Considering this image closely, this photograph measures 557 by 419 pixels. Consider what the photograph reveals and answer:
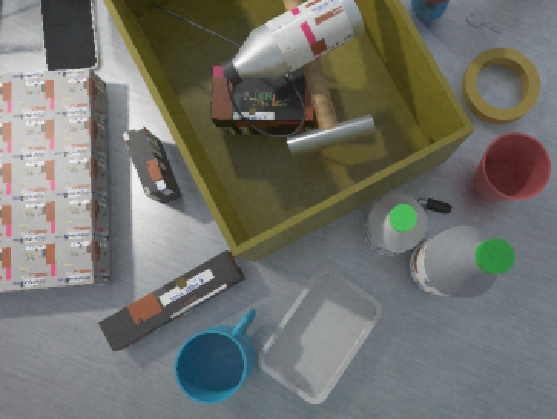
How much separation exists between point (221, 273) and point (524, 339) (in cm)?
41.8

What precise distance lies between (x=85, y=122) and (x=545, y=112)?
2.084 feet

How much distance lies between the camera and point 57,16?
2.726ft

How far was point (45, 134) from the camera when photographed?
2.491ft

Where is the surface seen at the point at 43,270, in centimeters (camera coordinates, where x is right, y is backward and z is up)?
(-28.7, -73.5, -7.6)

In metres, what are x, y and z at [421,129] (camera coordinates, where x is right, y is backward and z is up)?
(0.203, -0.760, 0.114)

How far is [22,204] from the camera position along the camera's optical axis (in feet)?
2.46

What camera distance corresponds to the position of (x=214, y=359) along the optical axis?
0.75 meters

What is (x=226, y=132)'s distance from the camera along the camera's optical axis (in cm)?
78.2

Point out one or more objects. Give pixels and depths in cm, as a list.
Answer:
- hammer (315, 77): 68.9 cm
- box (25, 183): 75.3 cm
- bottle (459, 263): 50.9 cm

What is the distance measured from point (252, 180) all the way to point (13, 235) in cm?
30.4

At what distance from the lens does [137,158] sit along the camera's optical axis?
724 mm

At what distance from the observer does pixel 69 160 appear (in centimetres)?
75.1

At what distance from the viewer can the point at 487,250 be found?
1.455 feet
